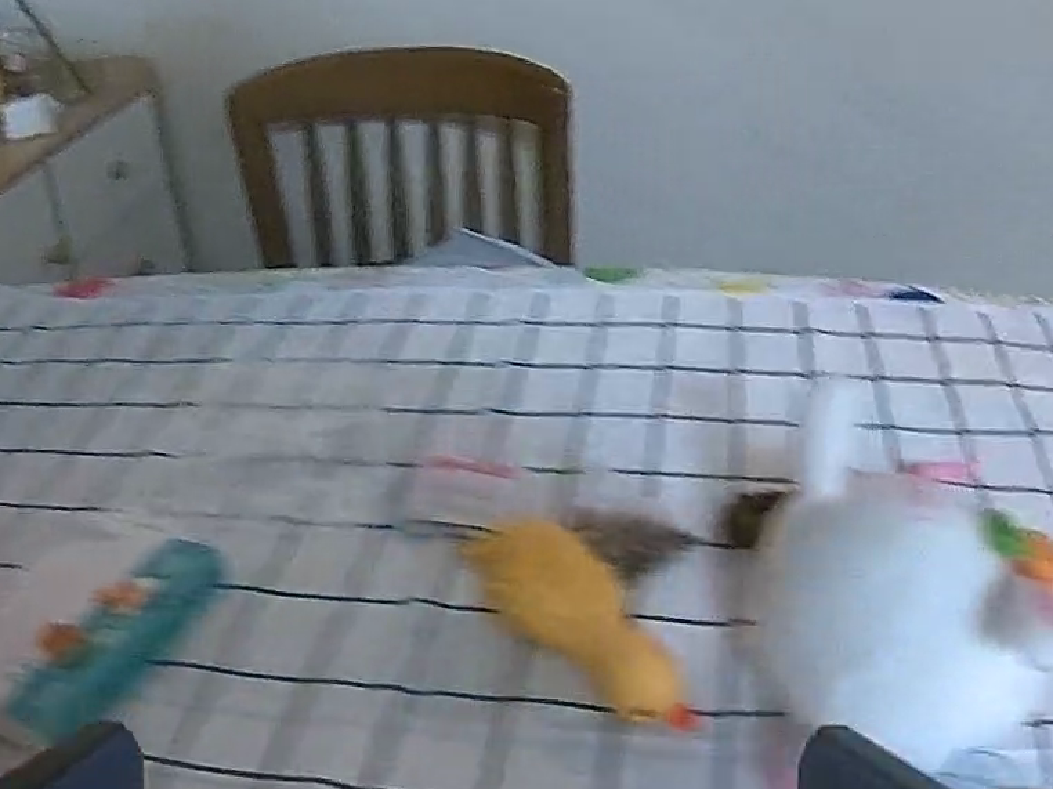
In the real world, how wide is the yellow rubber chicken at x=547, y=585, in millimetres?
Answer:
32 millimetres
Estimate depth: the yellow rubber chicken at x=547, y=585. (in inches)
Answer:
14.4 inches
